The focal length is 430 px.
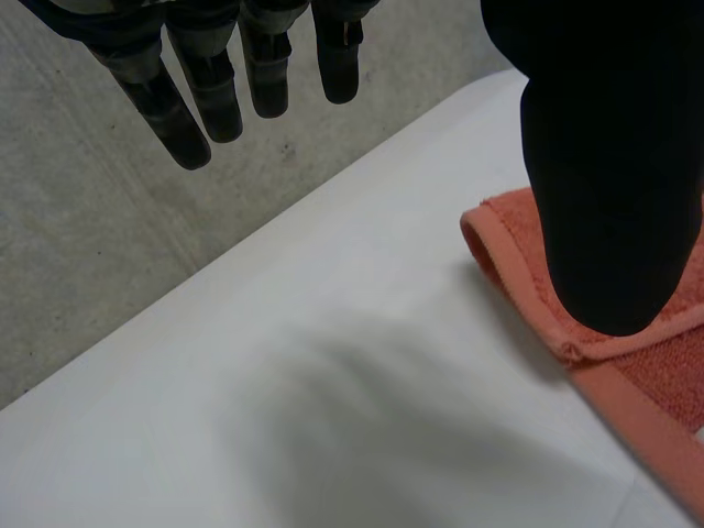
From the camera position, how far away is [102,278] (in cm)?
51.9

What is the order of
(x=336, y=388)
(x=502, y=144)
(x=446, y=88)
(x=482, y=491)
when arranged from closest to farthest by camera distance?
(x=482, y=491)
(x=336, y=388)
(x=502, y=144)
(x=446, y=88)

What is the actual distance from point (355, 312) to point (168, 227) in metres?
0.31

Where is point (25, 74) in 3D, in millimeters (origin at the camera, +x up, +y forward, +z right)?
(207, 458, -350)

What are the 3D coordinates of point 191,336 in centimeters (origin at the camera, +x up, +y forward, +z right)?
(-7.2, 45.1, -16.9)

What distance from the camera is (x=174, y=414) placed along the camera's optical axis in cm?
35.8

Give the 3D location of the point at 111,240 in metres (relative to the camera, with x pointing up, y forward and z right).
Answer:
(0.033, 0.521, -0.293)

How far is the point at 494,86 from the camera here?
0.79 m

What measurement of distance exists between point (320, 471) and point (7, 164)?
46.3cm

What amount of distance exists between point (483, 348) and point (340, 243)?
9.43 inches

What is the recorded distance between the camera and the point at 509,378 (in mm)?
276

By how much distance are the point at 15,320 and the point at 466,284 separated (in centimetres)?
48.5

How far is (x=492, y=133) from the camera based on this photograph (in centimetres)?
61.8

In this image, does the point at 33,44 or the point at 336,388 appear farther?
the point at 33,44

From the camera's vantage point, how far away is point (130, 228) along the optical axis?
532 millimetres

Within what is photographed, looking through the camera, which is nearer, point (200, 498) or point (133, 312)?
point (200, 498)

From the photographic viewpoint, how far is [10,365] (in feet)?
1.56

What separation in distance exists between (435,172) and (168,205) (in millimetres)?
350

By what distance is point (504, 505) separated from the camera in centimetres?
21.4

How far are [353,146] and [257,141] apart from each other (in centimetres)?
16.8

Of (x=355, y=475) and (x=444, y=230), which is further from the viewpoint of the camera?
(x=444, y=230)

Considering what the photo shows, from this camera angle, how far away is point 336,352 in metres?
0.35

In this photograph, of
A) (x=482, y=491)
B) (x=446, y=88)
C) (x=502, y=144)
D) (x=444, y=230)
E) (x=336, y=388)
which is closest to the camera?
(x=482, y=491)
